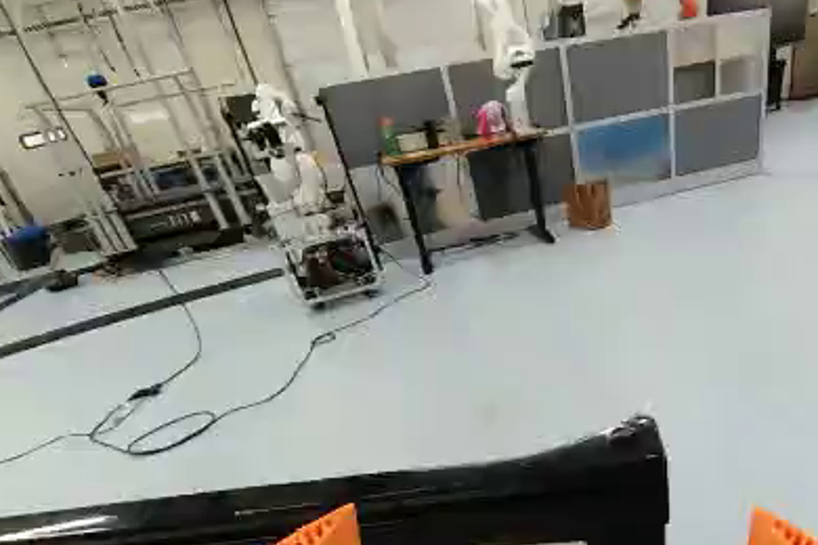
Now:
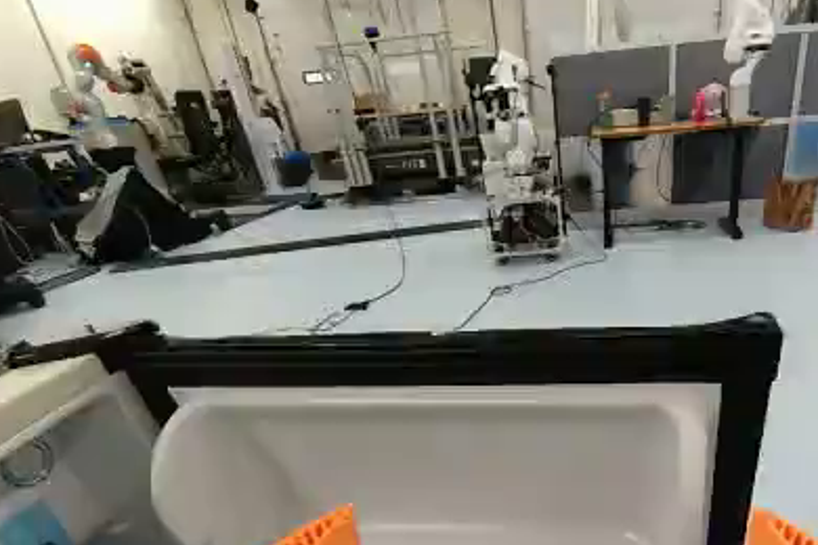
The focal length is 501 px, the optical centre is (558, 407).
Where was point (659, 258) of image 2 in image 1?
[483, 276]
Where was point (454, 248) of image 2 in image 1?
[255, 303]
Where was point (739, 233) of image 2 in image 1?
[550, 238]
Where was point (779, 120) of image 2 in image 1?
[559, 129]
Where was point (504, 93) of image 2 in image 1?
[272, 129]
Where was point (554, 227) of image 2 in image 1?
[366, 262]
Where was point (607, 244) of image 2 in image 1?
[426, 270]
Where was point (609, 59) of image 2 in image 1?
[382, 85]
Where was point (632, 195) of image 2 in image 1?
[440, 217]
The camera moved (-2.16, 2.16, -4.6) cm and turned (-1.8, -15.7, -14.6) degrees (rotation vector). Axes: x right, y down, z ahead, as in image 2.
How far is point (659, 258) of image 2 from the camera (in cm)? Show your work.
In image 1: (483, 276)
Lens distortion: small
Corrected for the turn = (483, 276) rotated by (1.8, 15.7, 14.6) degrees = (658, 261)
Parallax in y = 261 − 258 = 3 px, too small to triangulate
Depth by eye ≈ 317.8 cm
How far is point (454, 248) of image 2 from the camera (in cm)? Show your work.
In image 1: (255, 303)
Lens distortion: small
Corrected for the turn = (255, 303) rotated by (1.8, 15.7, 14.6) degrees = (449, 249)
Parallax in x = 449 − 454 = -5 px, too small to triangulate
Depth by eye ≈ 381.2 cm
